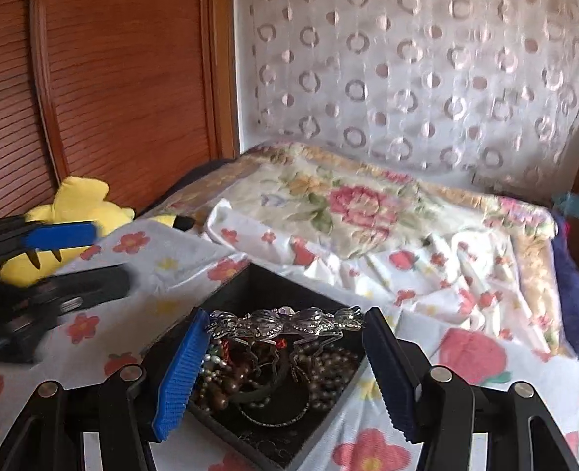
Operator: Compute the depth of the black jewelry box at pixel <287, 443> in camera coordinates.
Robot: Approximately 17.9 cm.
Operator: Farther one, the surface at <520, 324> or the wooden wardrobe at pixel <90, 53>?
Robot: The wooden wardrobe at pixel <90, 53>.
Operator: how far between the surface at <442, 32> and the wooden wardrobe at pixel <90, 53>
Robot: Approximately 175.8 cm.
